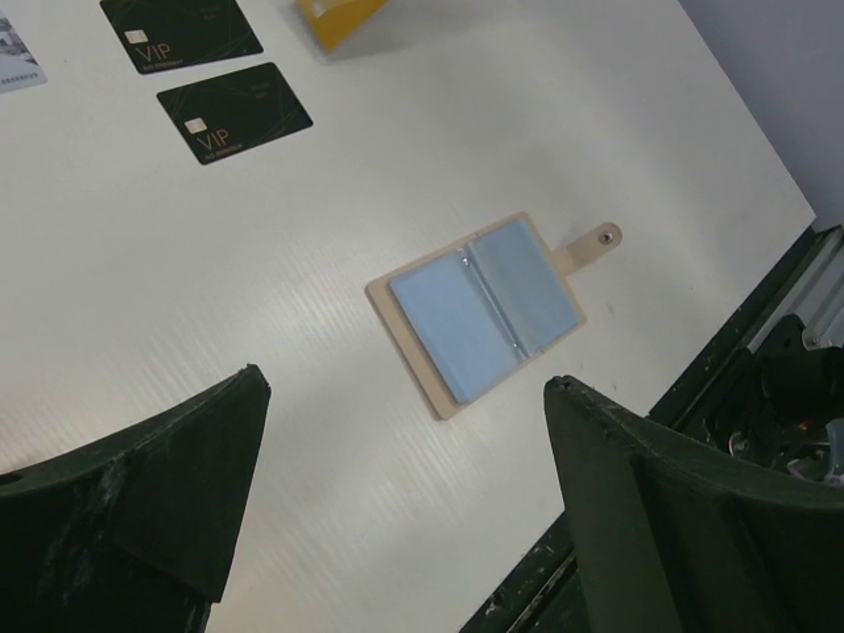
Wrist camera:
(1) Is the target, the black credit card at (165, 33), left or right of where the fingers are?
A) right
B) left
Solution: B) left
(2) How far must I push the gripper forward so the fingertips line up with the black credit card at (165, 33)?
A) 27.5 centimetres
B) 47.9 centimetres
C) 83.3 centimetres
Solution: A) 27.5 centimetres
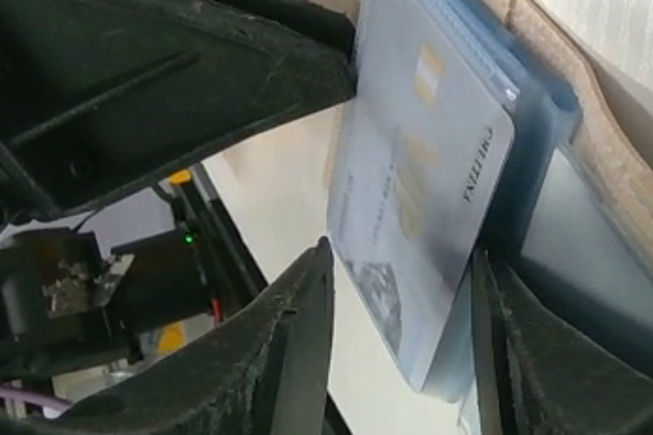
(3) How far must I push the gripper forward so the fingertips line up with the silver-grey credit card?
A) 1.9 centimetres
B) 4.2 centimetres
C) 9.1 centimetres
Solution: A) 1.9 centimetres
